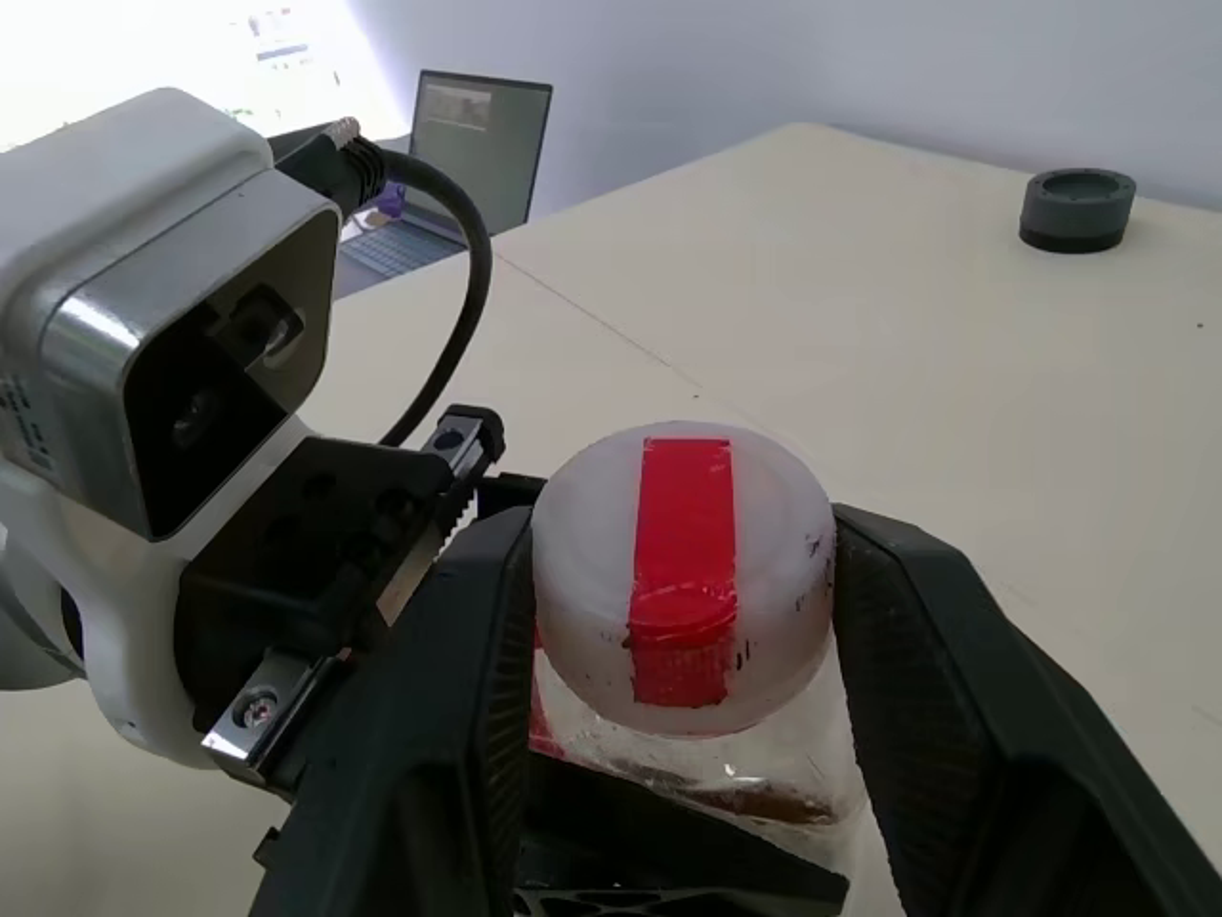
Operator: Give your best guess for how wide the whitish cap is. Answer in a sentence.
Robot: The true width of the whitish cap is 3.4 cm.
Operator: How far is the whitish cap from where the picture was taken? Answer in a sentence.
Robot: The distance from the camera to the whitish cap is 8.4 cm.
